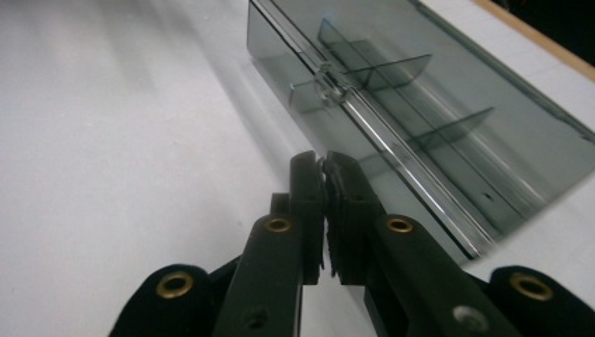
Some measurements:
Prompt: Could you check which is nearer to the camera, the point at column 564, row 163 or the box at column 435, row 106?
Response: the point at column 564, row 163

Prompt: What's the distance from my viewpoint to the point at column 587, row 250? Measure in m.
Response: about 0.175 m

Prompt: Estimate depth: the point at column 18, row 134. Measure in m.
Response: about 0.151 m

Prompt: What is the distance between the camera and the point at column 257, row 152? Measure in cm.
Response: about 17.3 cm

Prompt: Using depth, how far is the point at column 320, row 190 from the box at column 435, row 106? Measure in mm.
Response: about 176 mm

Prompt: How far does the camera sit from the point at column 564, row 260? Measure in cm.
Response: about 16.8 cm

